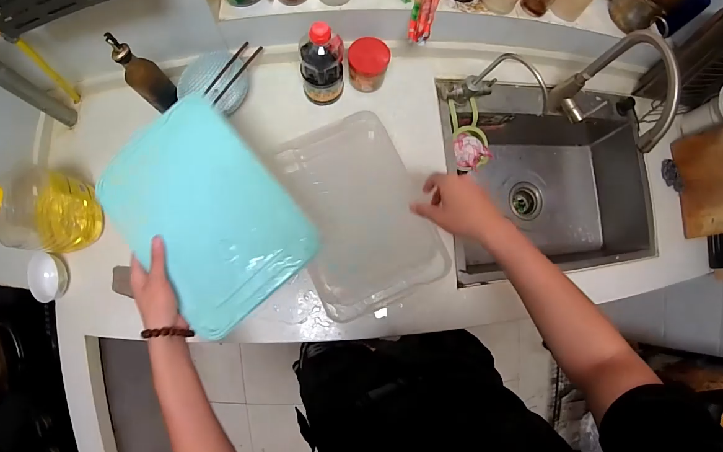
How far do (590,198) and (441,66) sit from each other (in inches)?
24.50

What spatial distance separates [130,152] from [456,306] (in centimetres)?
63.3

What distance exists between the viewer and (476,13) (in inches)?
25.14

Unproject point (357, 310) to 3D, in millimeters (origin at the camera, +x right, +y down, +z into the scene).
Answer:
(-7, 134, 600)

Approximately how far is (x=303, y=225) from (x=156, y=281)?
203mm

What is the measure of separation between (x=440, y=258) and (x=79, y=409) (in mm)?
908

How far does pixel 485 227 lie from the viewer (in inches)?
18.76

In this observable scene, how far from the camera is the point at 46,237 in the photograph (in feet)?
2.002

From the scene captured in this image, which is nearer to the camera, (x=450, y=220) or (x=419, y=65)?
(x=450, y=220)

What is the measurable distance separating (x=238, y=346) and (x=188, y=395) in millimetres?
1070

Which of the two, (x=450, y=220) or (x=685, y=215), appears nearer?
(x=450, y=220)

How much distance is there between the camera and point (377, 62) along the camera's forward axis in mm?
668

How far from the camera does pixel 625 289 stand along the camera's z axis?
780 millimetres

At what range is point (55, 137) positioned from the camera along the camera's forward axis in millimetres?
722

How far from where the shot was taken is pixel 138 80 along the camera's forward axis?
566mm

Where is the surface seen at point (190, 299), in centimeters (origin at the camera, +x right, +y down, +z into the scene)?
(-22.1, 9.7, 45.3)

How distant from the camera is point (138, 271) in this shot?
436mm

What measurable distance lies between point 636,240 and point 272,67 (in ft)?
3.723

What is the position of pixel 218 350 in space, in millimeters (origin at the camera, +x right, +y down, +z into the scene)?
(-581, 514, 1419)

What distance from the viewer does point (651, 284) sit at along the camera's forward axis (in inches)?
30.52
